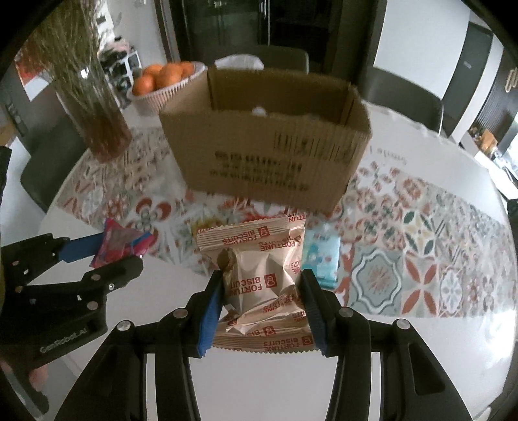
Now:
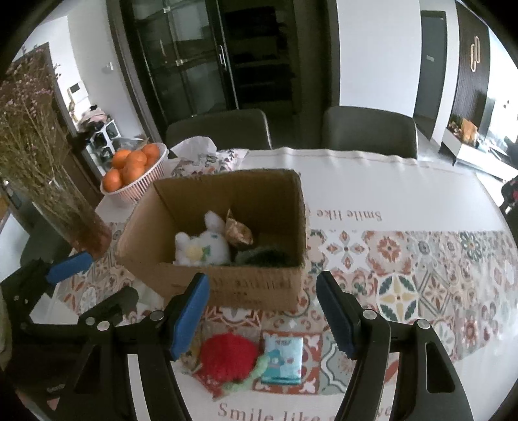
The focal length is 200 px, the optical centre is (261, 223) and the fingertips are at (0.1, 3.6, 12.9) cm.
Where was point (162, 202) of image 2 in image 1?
[209, 91]
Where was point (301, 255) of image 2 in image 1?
[368, 127]
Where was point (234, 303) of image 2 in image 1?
[269, 196]
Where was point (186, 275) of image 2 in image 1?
[239, 132]
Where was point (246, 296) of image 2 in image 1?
[298, 173]
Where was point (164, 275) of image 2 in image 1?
[214, 133]
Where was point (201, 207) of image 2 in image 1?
[249, 101]
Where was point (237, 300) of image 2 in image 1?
[282, 183]
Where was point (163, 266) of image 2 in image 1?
[218, 114]
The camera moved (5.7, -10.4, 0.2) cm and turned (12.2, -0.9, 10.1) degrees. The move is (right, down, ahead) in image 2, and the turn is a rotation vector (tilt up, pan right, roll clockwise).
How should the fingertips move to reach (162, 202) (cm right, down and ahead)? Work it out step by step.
Match in image 1: (209, 91)
Lens distortion: too large to triangulate
Estimated depth ≈ 31.8 cm
Right of the camera ≈ -17.5 cm
Down from the camera ≈ -3.6 cm
Offset = (right, down, depth) - fingertips = (-17.5, -3.6, 31.8) - (0.1, 3.6, 12.9) = (-17.6, -7.2, 18.9) cm
Between the fingers? no
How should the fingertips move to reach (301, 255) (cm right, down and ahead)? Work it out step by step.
Match in image 1: (368, 127)
Lens distortion: too large to triangulate
Estimated depth ≈ 17.4 cm
Right of the camera ≈ 3.6 cm
Down from the camera ≈ 2.9 cm
Offset = (right, down, depth) - fingertips = (3.6, 2.9, 17.4) - (0.1, 3.6, 12.9) = (3.5, -0.7, 4.5) cm
Between the fingers? no
